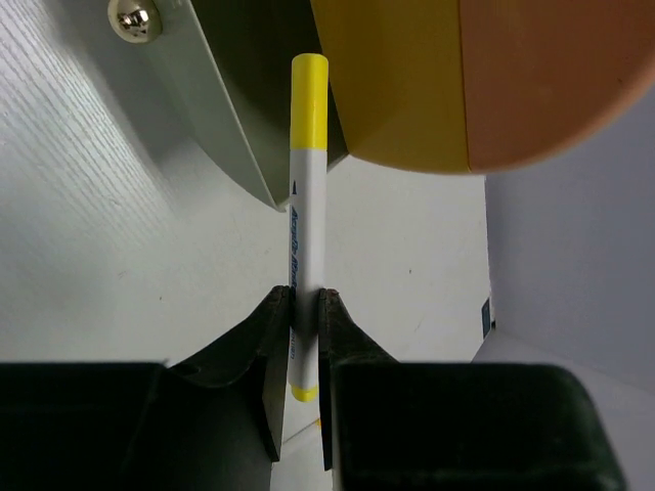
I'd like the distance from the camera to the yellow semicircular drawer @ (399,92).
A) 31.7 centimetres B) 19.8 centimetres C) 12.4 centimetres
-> B
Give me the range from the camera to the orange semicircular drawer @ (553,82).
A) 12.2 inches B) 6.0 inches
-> B
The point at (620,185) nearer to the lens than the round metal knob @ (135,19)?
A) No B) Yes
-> A
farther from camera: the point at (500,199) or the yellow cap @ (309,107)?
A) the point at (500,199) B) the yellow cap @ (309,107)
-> A
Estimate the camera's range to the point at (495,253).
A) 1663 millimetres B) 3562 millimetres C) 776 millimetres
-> C
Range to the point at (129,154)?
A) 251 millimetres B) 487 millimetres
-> A
